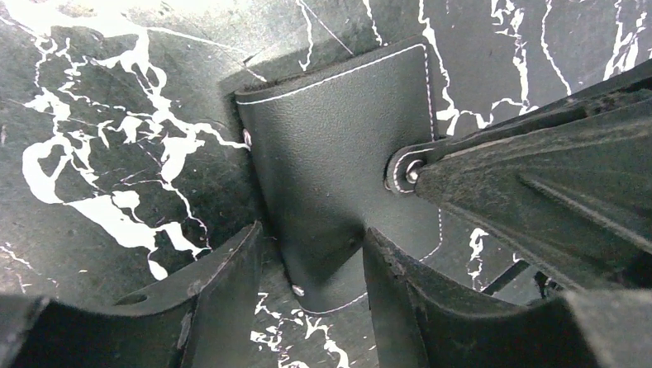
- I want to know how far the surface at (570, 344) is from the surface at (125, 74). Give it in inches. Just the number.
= 4.9
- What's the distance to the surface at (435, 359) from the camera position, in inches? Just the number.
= 2.4
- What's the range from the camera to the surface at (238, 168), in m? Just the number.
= 0.136
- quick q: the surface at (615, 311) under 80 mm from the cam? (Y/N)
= Y
